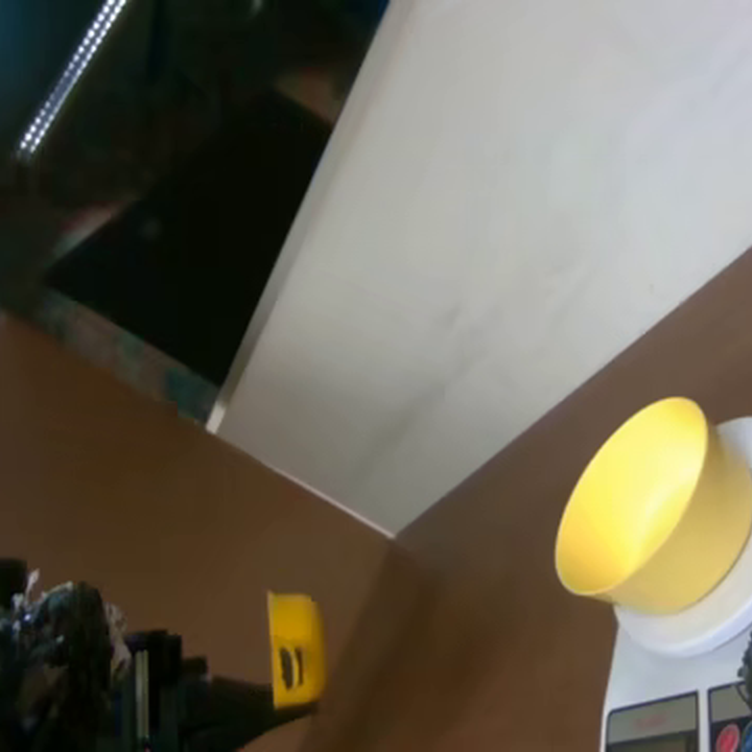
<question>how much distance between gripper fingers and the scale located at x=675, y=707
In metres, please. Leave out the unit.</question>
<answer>0.289</answer>
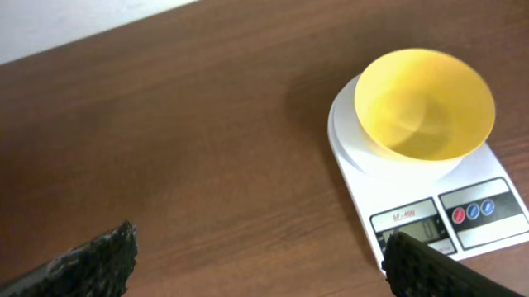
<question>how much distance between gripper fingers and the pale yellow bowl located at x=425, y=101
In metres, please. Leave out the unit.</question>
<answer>0.272</answer>
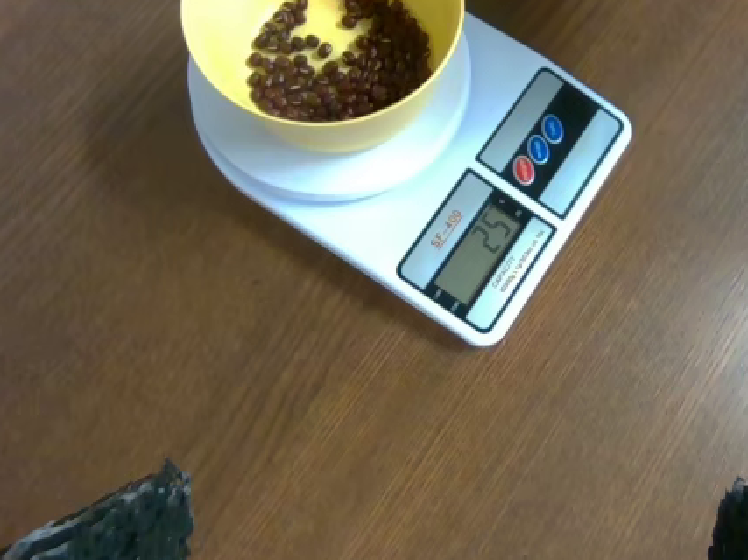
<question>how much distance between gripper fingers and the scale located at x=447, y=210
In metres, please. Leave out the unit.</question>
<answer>0.210</answer>
